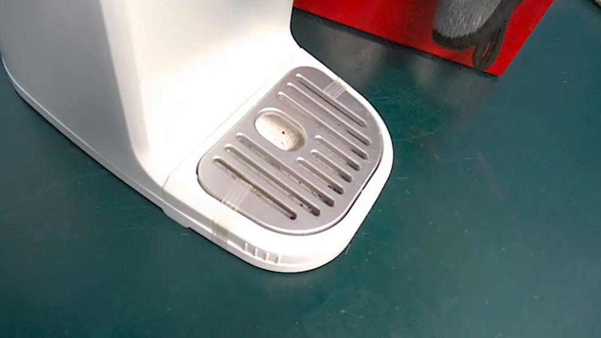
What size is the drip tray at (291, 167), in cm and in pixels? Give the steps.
Actual span ≈ 6.7 cm
Edges: (249, 112), (347, 210)
Span in pixels = √((347 - 249)² + (210 - 112)²) = 139 px
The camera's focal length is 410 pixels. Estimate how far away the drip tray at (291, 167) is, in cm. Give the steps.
Depth = focal length · actual span / span in pixels = 410 · 6.7 / 139 = 19.8 cm
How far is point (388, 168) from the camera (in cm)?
21.4
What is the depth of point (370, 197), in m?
0.203
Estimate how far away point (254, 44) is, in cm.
19.5
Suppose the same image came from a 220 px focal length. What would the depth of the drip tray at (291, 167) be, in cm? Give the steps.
Depth = focal length · actual span / span in pixels = 220 · 6.7 / 139 = 10.6 cm
